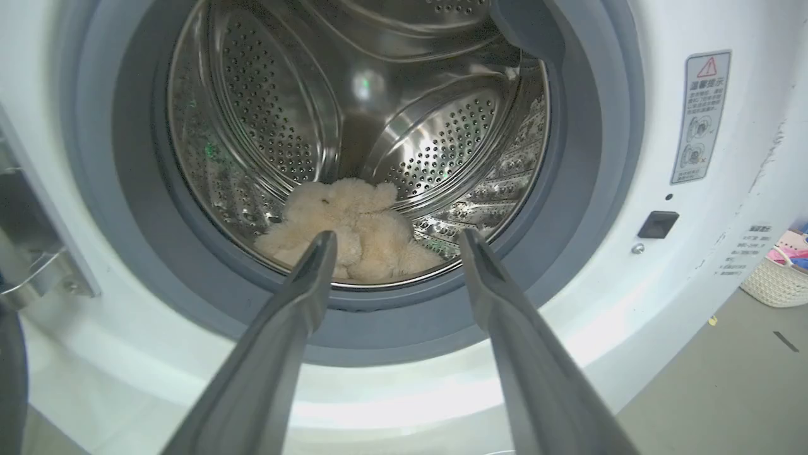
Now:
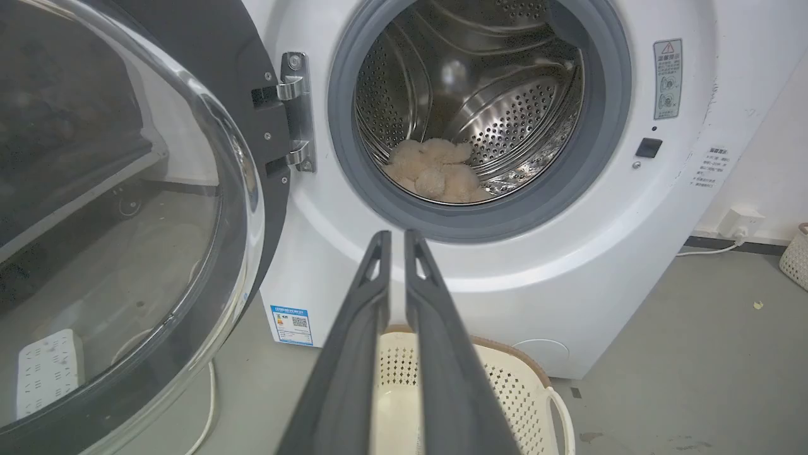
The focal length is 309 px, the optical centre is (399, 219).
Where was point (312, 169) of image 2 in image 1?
[88, 291]
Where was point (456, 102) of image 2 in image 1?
[375, 123]
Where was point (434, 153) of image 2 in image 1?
[345, 202]
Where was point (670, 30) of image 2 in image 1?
[719, 39]
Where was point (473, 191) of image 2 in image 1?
[403, 249]
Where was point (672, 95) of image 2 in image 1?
[703, 145]
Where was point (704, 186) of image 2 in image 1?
[731, 274]
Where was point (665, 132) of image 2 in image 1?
[683, 201]
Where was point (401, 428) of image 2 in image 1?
out of view
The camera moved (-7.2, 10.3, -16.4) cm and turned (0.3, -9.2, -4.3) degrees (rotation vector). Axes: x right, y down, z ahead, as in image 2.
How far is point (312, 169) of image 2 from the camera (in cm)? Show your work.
Same point in image 1: (88, 291)
Lens distortion: too large to triangulate
Depth by eye: about 40.9 cm
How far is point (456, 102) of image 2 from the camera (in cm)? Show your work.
Same point in image 1: (375, 123)
Lens distortion: small
Corrected for the turn = (375, 123) rotated by (-0.3, 9.2, 4.3) degrees = (432, 125)
Shift in x = 432 - 456 = -24 px
Pixels from centre = 432 - 399 = 33 px
Depth = (focal length * move right - pixels from centre * move ahead) / shift = (309 * (-7.2) - 33 * (-16.4)) / (-24) = (-2224.8 - (-541.2)) / (-24) = -1683.6 / (-24) = 70.1 cm
